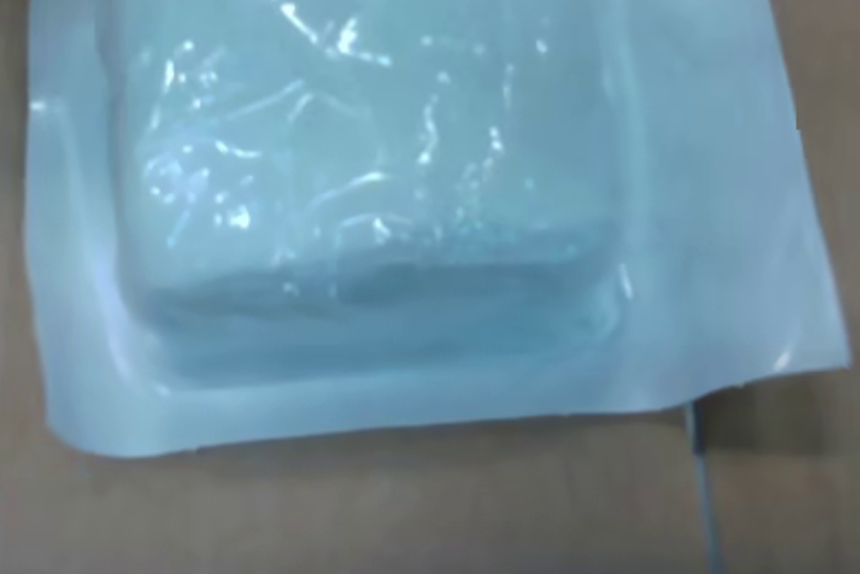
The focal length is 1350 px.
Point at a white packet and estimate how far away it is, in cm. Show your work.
Position in the image: (685, 243)
Endpoints: (26, 173), (791, 103)
Size in pixels = sqrt((791 - 26)^2 + (173 - 103)^2) = 768 px
Physical size ≈ 9.0 cm
Distance from the camera = focal length * physical size / size in pixels = 1350 * 9.0 / 768 = 15.8 cm
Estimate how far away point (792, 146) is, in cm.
15.8
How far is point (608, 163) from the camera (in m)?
0.138
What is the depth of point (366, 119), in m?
0.133
